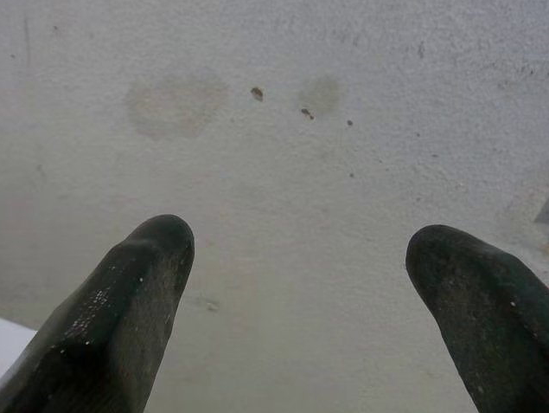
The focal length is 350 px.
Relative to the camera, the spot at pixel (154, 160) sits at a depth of 25 centimetres.
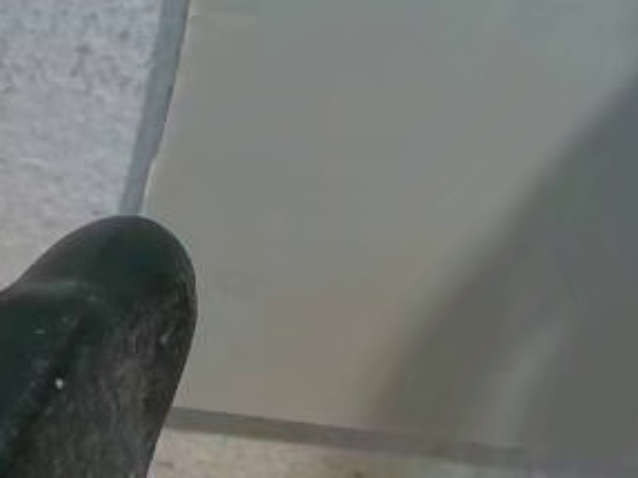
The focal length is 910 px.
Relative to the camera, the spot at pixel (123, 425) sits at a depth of 8 centimetres.
